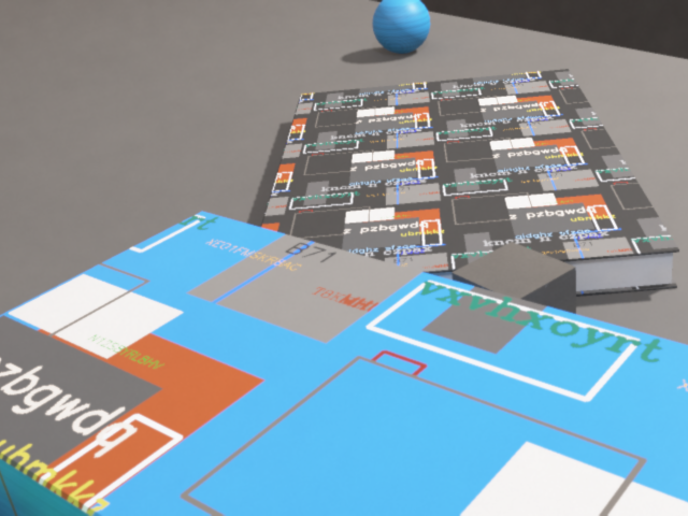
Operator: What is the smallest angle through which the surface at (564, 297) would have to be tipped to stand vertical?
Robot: 0°
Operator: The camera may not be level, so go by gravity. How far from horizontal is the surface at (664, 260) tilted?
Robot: 90°
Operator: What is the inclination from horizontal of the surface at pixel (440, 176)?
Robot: 0°
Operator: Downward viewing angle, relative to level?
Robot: 27°
